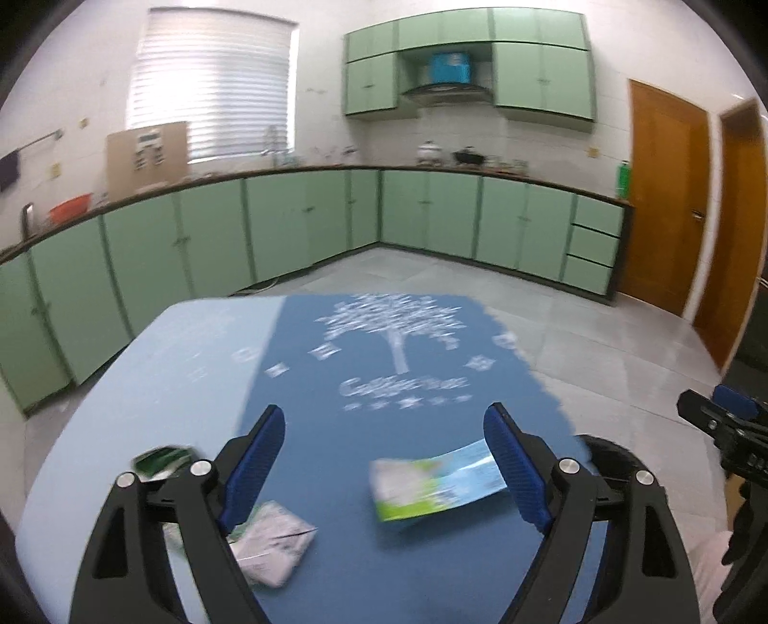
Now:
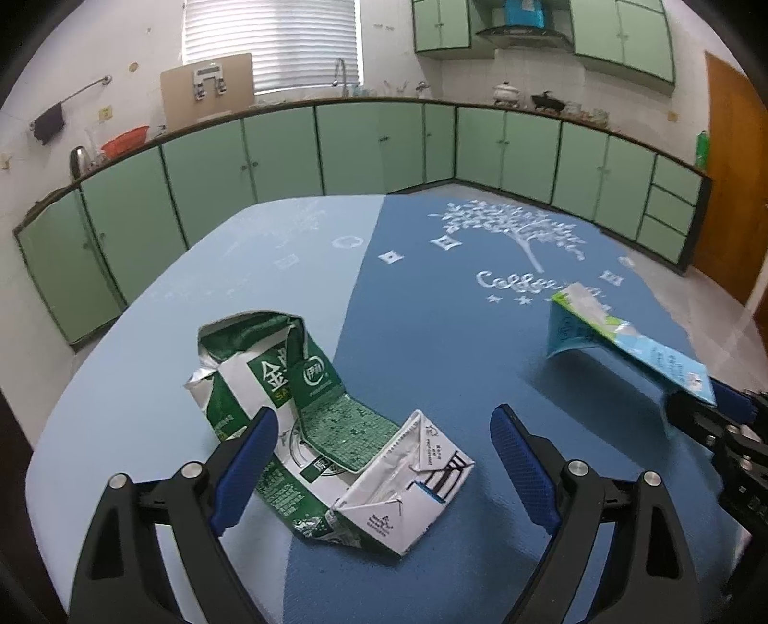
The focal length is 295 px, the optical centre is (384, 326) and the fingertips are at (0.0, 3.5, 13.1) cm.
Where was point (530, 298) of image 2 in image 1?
[386, 402]
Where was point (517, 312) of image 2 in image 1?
[370, 420]
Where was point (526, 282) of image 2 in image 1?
[388, 385]
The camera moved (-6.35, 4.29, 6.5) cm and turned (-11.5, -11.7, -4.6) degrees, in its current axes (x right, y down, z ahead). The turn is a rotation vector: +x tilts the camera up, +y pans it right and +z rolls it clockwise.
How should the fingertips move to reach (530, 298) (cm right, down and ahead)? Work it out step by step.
Same point in image 1: (386, 402)
Lens distortion: too large to triangulate
Depth ≈ 22.0 cm
Right of the camera ≈ 11.9 cm
Down from the camera ≈ -2.3 cm
From the fingertips = (right, down, depth) - fingertips = (11.9, -2.3, 22.0) - (0.0, 3.5, 13.1) = (11.9, -5.8, 8.9) cm
Between the fingers? no
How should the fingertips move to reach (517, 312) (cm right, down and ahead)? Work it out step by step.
Same point in image 1: (370, 420)
Lens distortion: too large to triangulate
Depth ≈ 20.8 cm
Right of the camera ≈ 10.1 cm
Down from the camera ≈ -1.1 cm
From the fingertips = (right, down, depth) - fingertips = (10.1, -1.1, 20.8) - (0.0, 3.5, 13.1) = (10.1, -4.6, 7.7) cm
Between the fingers? no
